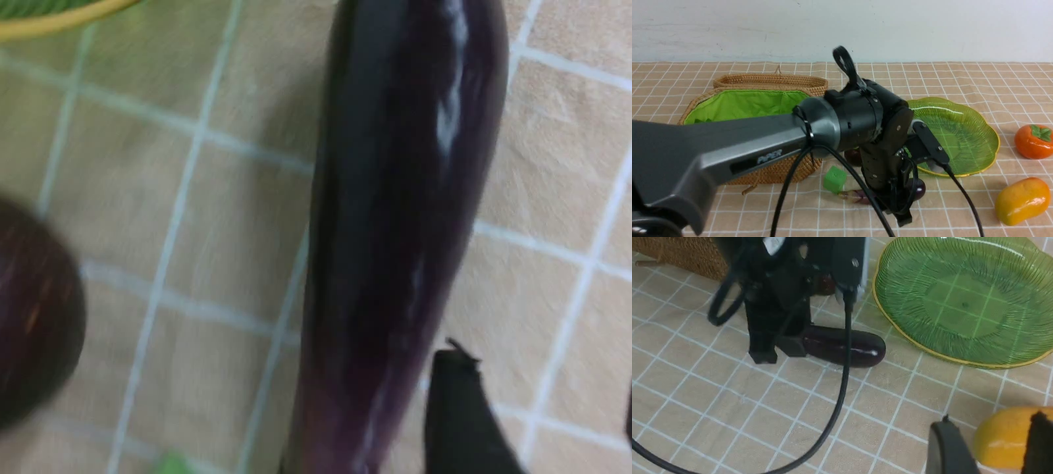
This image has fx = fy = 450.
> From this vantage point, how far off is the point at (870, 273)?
It's 640 millimeters away.
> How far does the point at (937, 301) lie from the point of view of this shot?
Its depth is about 610 millimeters.
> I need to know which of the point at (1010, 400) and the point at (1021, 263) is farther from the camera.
The point at (1021, 263) is farther.
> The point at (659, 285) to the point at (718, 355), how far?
Around 152 millimeters, point to point.
